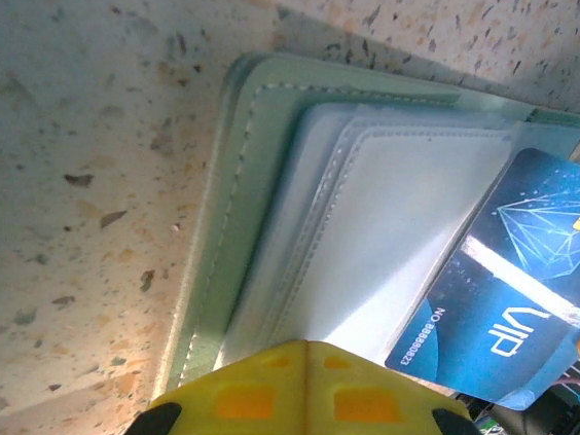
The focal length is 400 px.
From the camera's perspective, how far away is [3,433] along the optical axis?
0.065 m

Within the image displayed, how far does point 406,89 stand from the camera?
0.075 m

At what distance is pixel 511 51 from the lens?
0.098m

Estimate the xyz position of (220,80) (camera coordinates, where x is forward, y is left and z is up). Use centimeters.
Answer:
(5.5, 1.0, 1.9)

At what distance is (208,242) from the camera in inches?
2.63

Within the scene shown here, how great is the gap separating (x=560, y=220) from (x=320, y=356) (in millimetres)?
76

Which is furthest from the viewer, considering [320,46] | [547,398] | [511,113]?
[547,398]

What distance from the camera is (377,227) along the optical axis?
3.29 inches

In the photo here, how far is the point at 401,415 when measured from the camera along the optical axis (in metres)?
0.062

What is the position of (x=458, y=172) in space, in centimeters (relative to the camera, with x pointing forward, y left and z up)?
(9.1, -3.9, 1.0)

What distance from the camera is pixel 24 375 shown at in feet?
0.202

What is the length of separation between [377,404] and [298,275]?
2.7cm

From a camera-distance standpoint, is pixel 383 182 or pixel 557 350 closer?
pixel 383 182

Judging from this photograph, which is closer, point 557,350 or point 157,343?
point 157,343

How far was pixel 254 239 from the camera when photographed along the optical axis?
2.76 inches

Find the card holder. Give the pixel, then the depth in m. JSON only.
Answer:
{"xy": [264, 207], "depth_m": 0.068}

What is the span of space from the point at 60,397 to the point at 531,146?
128mm

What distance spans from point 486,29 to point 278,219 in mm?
65
